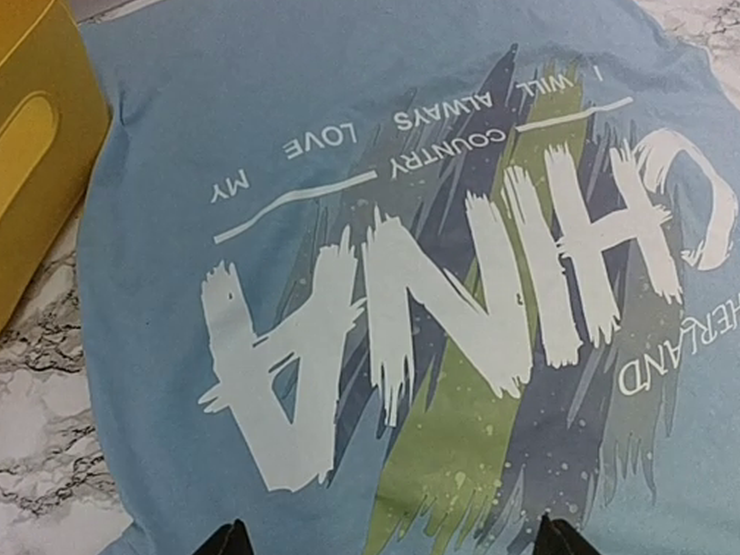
**Question:** What distance is the spot at (541, 65) from the camera at?
**Answer:** 12.1 in.

**Question:** Determine whether the spot at (287, 147) is located at a distance greater than 5 in from the camera.
**Answer:** Yes.

**Question:** What's the camera's distance to the spot at (442, 482)?
**Answer:** 7.6 in.

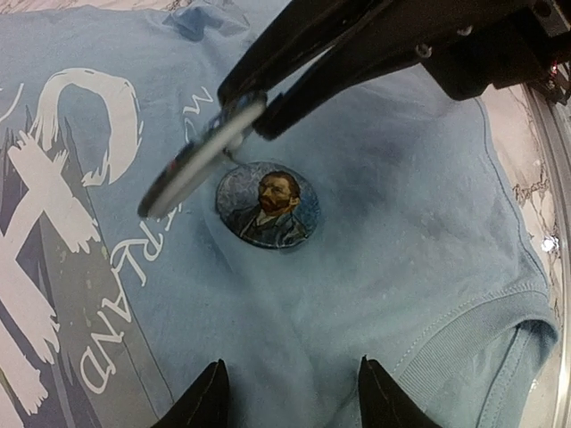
**Question:** What distance is the spot at (412, 197) from the camera at?
**Answer:** 5.5 in.

**Question:** Determine whether the spot at (279, 374) is located at a distance greater than 10 in from the camera.
**Answer:** No.

**Question:** What's the camera's distance to the spot at (136, 50)?
**Answer:** 6.4 in.

